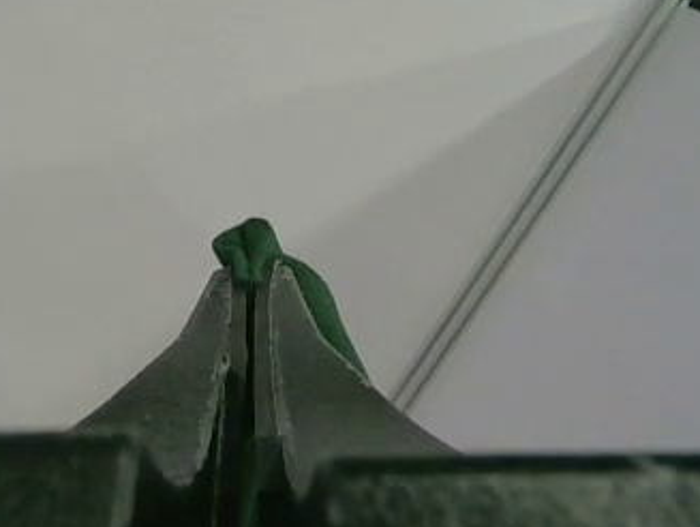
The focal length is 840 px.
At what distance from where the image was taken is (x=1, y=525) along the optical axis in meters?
0.03

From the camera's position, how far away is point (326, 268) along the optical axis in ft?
3.44

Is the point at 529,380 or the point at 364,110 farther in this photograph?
the point at 529,380

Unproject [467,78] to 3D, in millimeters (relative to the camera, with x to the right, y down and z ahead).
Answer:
(136, -218, 985)

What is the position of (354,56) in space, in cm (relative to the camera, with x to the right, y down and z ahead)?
(0.4, -22.1, 88.6)

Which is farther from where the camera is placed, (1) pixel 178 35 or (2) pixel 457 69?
(2) pixel 457 69

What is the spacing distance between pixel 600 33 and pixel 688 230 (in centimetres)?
26.2

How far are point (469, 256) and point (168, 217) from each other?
1.505 feet

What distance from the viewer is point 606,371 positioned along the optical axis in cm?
106.3

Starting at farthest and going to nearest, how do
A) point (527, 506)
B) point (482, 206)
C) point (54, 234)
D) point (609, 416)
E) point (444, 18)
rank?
point (482, 206)
point (609, 416)
point (444, 18)
point (54, 234)
point (527, 506)

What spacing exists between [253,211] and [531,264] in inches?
16.45

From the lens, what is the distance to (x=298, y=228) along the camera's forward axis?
38.84 inches

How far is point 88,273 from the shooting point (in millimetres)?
871

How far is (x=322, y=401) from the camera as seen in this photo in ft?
0.29

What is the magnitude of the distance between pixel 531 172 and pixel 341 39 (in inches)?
15.16

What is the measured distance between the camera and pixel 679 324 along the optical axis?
1.02 metres

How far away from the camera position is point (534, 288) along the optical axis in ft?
3.78

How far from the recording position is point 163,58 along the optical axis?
2.540ft

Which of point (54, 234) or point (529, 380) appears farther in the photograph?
point (529, 380)

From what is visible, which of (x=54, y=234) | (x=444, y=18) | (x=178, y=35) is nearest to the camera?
(x=178, y=35)

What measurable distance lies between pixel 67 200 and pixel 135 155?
81 millimetres

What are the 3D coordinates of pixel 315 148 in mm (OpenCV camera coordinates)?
(-39, -129, 931)

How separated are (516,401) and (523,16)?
0.49 m
